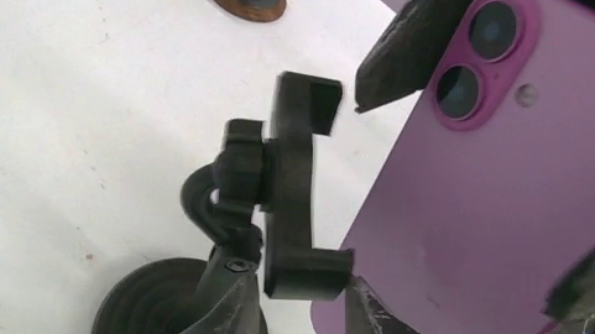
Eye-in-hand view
[INFO] fingertips to the phone stand located at <291, 189>: 1 inch
